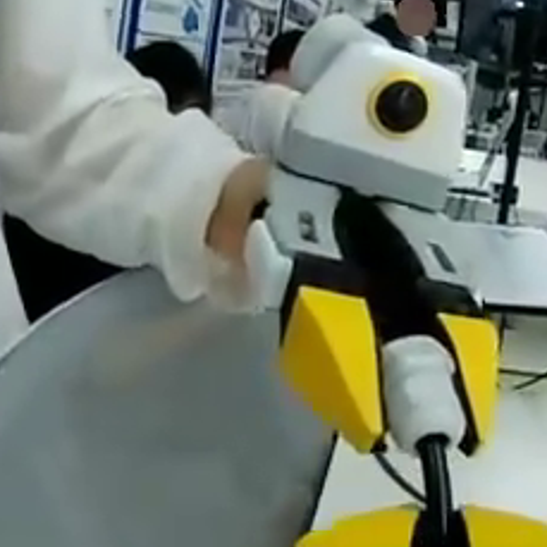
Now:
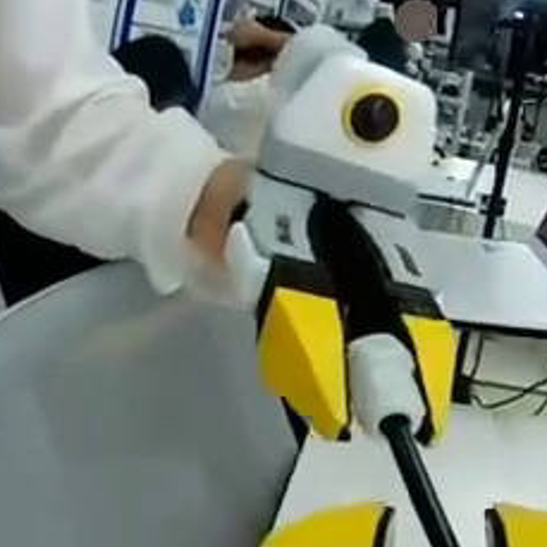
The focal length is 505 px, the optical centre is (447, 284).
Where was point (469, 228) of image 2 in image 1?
[483, 216]
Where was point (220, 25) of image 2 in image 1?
[224, 30]
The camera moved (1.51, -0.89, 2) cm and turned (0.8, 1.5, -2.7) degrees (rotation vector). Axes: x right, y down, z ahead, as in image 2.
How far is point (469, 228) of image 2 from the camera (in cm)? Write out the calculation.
In image 1: (483, 216)
Lens distortion: small
With the camera's turn undone = (483, 216) rotated by (-0.8, -1.5, 2.7) degrees = (473, 225)
Shift in x = 473 - 469 = 4 px, too small to triangulate
Estimated depth ≈ 166.7 cm
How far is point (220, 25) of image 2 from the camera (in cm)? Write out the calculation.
In image 1: (224, 30)
Lens distortion: too large to triangulate
Estimated depth ≈ 226.7 cm
